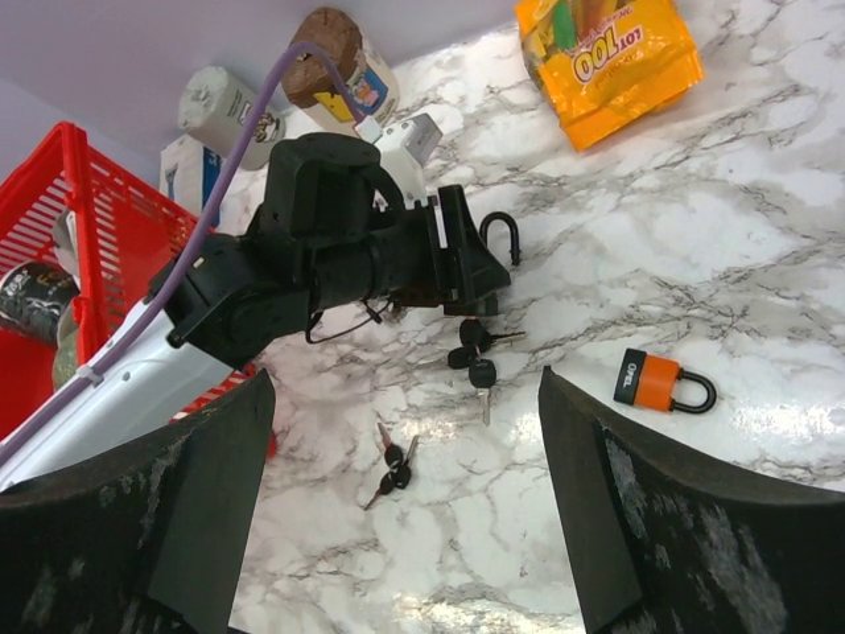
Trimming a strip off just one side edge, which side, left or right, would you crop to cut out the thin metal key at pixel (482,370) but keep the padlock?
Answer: left
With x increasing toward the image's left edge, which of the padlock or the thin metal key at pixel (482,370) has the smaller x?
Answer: the padlock
